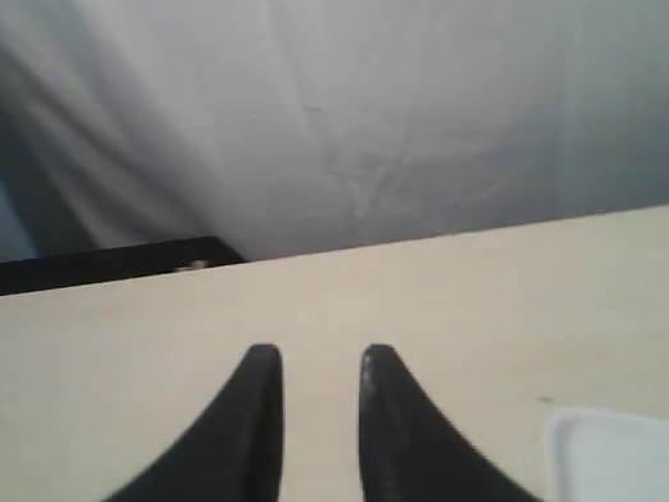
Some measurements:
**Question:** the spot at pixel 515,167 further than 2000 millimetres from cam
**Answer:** no

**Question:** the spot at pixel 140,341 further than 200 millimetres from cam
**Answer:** yes

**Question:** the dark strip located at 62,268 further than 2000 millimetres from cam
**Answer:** no

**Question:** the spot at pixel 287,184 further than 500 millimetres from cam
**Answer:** yes

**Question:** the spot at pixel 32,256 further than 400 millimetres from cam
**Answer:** yes

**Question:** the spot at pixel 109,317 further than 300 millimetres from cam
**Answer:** yes

